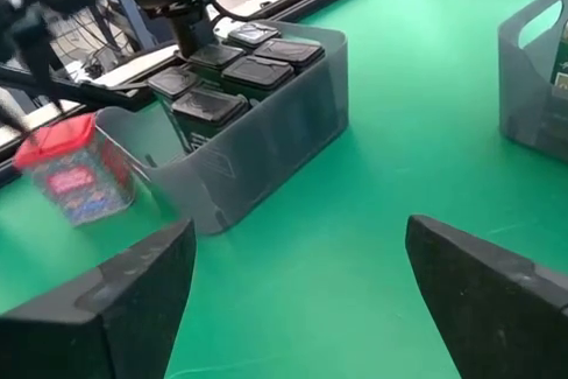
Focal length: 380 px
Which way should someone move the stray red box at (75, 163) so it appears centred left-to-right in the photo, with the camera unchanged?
right

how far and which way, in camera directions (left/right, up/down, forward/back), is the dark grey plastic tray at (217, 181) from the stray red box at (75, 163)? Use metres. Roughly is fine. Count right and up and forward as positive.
(0.12, -0.01, -0.04)

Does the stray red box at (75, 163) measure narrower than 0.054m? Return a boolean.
False

